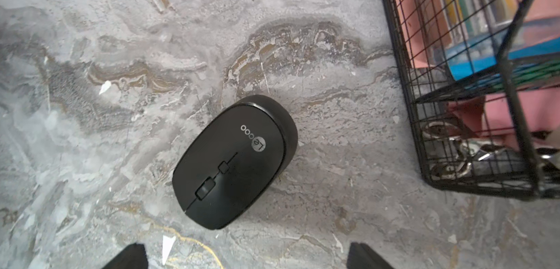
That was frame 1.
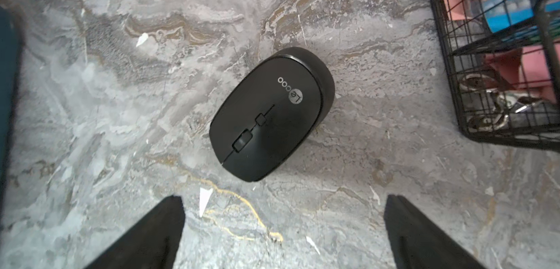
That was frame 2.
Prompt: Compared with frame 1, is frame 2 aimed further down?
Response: Yes.

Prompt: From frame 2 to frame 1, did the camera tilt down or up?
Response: Up.

